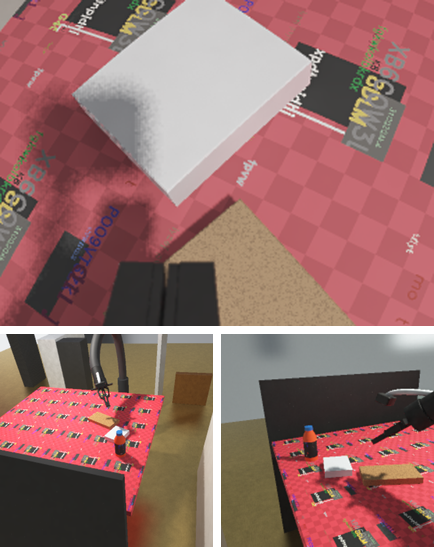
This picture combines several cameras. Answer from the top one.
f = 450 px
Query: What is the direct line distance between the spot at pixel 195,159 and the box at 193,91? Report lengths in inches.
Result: My estimate is 1.6 in.
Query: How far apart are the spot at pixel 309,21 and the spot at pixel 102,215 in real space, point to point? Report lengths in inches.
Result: They're about 7.1 in apart.
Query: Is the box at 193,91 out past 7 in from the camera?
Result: Yes
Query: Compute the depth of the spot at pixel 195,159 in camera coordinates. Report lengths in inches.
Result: Somewhere near 8.9 in.
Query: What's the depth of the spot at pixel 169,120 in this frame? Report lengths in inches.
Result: Roughly 9.3 in.
